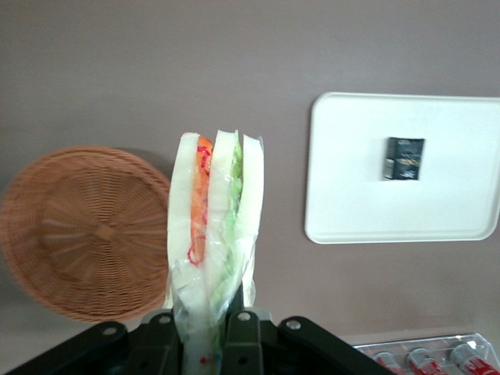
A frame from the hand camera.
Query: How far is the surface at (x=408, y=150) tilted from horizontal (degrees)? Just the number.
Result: 5
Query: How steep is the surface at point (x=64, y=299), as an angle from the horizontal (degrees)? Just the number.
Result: 59
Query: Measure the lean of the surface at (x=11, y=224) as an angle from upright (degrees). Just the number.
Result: 28
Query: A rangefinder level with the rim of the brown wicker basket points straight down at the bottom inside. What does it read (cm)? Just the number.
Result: 5.0
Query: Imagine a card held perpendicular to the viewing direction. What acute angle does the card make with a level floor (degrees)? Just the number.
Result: 13
